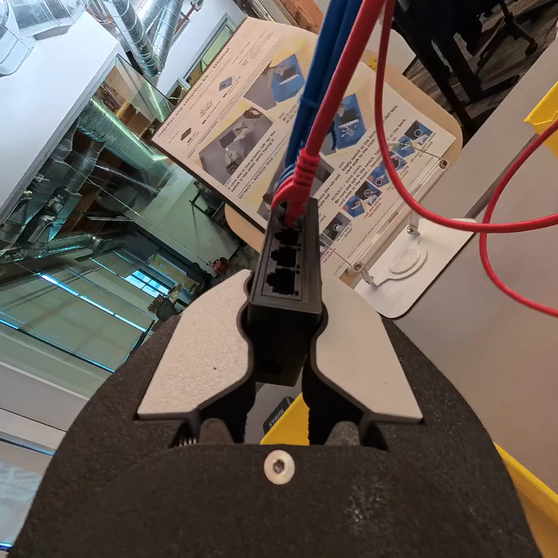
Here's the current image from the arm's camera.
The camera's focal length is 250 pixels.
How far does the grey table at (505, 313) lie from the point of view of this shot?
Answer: From where the picture was taken, the grey table at (505, 313) is about 31.4 centimetres away.
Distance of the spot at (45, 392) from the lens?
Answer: The spot at (45, 392) sits 242.6 centimetres from the camera.
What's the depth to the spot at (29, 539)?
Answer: Measured from the camera, the spot at (29, 539) is 4.2 centimetres away.
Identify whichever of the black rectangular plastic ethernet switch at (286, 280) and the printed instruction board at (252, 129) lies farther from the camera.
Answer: Depth comparison of the black rectangular plastic ethernet switch at (286, 280) and the printed instruction board at (252, 129): the farther is the printed instruction board.
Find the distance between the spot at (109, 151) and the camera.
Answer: The range from the camera to the spot at (109, 151) is 427.3 centimetres.
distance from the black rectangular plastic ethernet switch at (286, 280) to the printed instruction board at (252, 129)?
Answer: The estimated distance from the printed instruction board at (252, 129) to the black rectangular plastic ethernet switch at (286, 280) is 39.7 centimetres.
